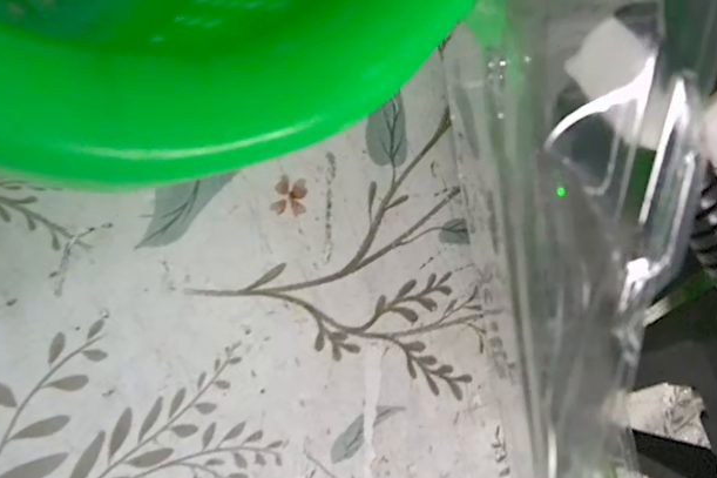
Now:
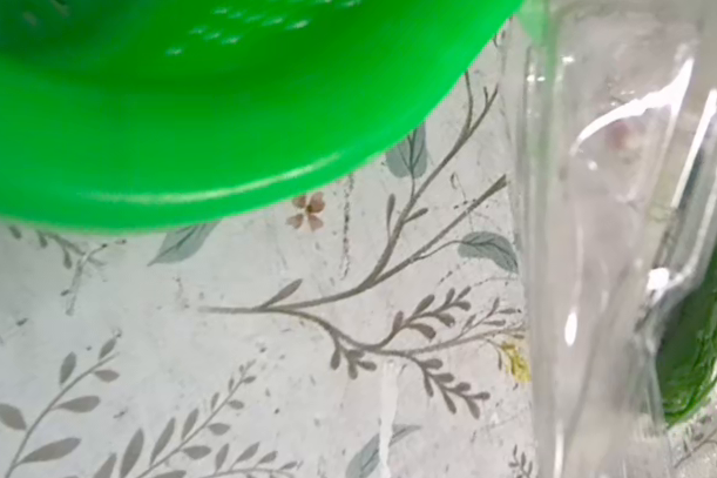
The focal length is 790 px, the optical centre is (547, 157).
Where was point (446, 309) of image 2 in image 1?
[428, 293]
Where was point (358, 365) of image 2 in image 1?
[342, 348]
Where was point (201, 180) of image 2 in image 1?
[190, 136]
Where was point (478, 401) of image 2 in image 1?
[460, 383]
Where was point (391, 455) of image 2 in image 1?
[375, 435]
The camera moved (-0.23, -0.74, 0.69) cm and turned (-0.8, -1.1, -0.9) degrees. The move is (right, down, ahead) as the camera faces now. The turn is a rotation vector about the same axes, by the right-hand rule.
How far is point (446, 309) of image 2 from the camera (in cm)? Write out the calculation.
Same point in image 1: (428, 293)
Lens distortion: small, but non-square pixels can throw off triangulation
Estimated depth: about 23.4 cm
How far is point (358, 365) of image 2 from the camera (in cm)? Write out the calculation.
Same point in image 1: (342, 348)
Lens distortion: small, but non-square pixels can throw off triangulation
Estimated depth: about 21.4 cm
